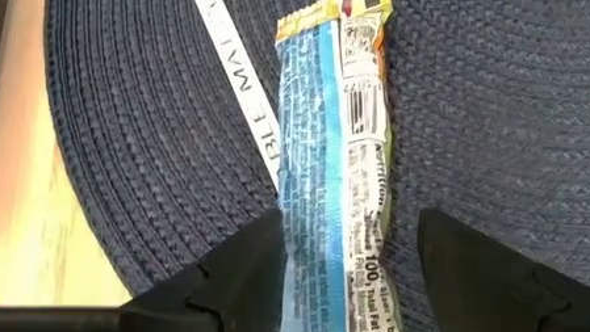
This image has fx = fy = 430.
The distance from the camera to the blue-and-white granola bar located at (x=331, y=113) is 13.1 cm.
The distance from the camera to the thin white strip located at (x=235, y=67) is 15.1 cm.
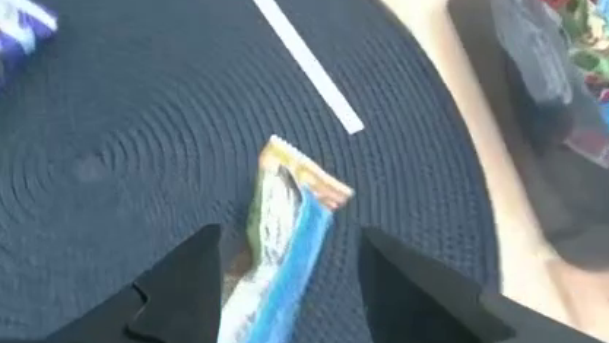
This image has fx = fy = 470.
The distance from the camera to the thin white strip located at (x=307, y=60) is 24.8 cm.
The distance from the camera to pixel (x=406, y=219) is 22.3 cm.
